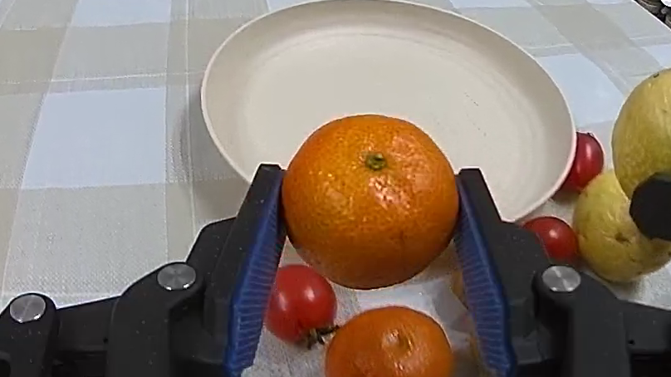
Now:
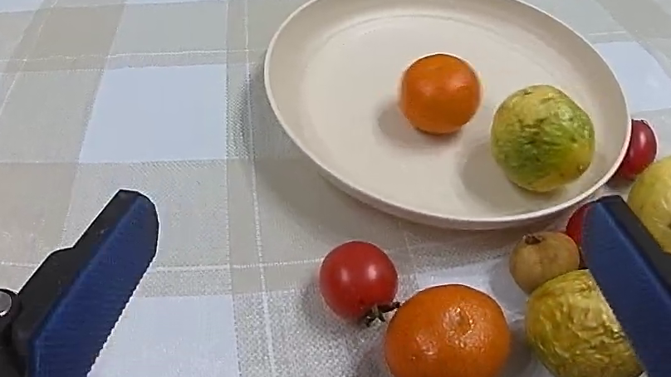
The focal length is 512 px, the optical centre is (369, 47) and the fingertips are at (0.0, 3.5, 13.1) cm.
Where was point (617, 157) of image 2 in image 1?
[562, 170]
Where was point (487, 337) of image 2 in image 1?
[428, 358]
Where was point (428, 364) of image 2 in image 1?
out of view
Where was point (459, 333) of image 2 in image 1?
[398, 355]
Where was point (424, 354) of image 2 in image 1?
out of view
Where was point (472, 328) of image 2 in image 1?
[412, 349]
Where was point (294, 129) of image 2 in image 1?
[231, 151]
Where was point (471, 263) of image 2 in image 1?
[413, 284]
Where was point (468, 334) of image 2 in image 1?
[408, 355]
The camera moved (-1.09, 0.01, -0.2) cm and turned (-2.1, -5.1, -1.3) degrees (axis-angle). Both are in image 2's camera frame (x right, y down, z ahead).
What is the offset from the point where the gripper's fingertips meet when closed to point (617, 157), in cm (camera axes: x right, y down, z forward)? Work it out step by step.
Same point in image 1: (562, 170)
Lens distortion: too large to triangulate
Estimated depth ≈ 27.0 cm
Right of the camera ≈ 14.5 cm
Down from the camera ≈ 6.4 cm
Offset = (right, down, depth) − fingertips = (14.5, 6.4, 27.0) − (0.0, 3.5, 13.1) = (14.5, 2.9, 13.9) cm
Is that point where the fingertips would close? no
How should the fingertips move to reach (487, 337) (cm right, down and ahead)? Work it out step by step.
Same point in image 1: (428, 358)
Lens distortion: too large to triangulate
Estimated depth ≈ 18.1 cm
Right of the camera ≈ 4.8 cm
Down from the camera ≈ 11.9 cm
Offset = (right, down, depth) − fingertips = (4.8, 11.9, 18.1) − (0.0, 3.5, 13.1) = (4.8, 8.4, 5.0) cm
Is that point where the fingertips would close? no
